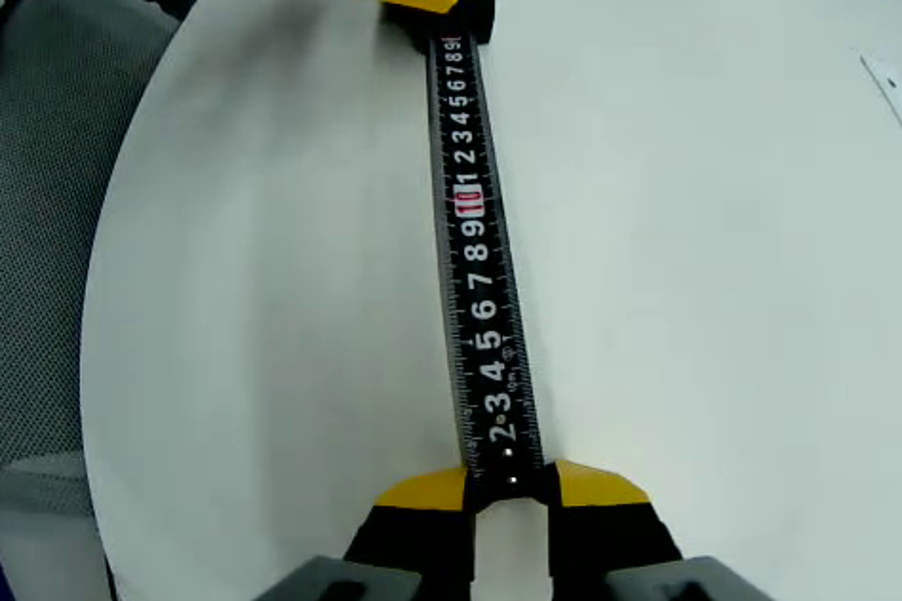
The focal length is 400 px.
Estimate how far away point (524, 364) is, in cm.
11.8
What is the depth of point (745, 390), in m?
0.131
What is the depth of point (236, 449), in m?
0.125
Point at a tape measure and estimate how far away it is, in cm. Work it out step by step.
Location: (486, 347)
Edge pixels: (441, 273), (510, 262)
Apparent size = √((510 - 441)² + (273 - 262)²) = 70 px
True size ≈ 2.2 cm
Depth = focal length × true size / apparent size = 400 × 2.2 / 70 = 12.6 cm
